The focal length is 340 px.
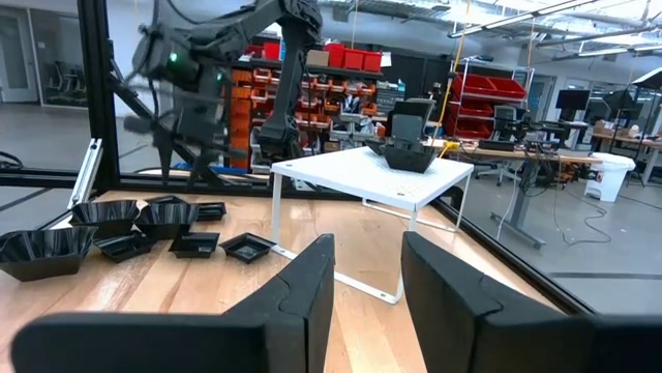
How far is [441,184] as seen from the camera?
0.46m

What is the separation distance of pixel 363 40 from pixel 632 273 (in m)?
3.73

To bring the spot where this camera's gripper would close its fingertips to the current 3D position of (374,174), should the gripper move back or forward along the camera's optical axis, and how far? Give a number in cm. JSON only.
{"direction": "forward", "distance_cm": 37.1}

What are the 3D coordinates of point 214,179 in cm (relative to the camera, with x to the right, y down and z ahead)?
(-25.6, -1.7, 72.9)

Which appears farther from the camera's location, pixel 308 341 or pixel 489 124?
pixel 489 124

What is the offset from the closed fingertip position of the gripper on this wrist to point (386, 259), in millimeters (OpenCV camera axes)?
(76, 95, 420)

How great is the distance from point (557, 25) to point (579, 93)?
1.72m

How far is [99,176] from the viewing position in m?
0.68

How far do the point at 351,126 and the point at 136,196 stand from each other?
5.701ft

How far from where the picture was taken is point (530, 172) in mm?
2697

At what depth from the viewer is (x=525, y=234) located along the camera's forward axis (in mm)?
2689

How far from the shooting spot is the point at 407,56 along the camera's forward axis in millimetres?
4248

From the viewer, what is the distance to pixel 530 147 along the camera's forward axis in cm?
246.7

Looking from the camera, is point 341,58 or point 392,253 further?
point 341,58

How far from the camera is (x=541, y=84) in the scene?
4668 millimetres

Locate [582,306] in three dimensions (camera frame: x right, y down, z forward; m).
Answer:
(0.332, 0.157, 0.437)

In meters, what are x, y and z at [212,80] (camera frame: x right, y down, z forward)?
(-0.184, -0.166, 0.515)

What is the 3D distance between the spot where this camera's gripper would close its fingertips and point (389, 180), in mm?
353

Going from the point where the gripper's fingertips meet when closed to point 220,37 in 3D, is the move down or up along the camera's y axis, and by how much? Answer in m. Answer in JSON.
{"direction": "up", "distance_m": 0.248}

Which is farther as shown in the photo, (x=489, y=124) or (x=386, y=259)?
(x=489, y=124)

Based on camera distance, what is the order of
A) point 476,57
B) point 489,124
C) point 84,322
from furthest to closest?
1. point 476,57
2. point 489,124
3. point 84,322

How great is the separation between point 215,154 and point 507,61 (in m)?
5.21

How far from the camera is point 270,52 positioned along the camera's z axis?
231.1 centimetres

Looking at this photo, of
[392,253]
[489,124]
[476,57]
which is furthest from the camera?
[476,57]

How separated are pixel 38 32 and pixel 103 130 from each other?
14.892 ft

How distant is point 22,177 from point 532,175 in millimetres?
3021

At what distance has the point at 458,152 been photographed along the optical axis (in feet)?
7.37
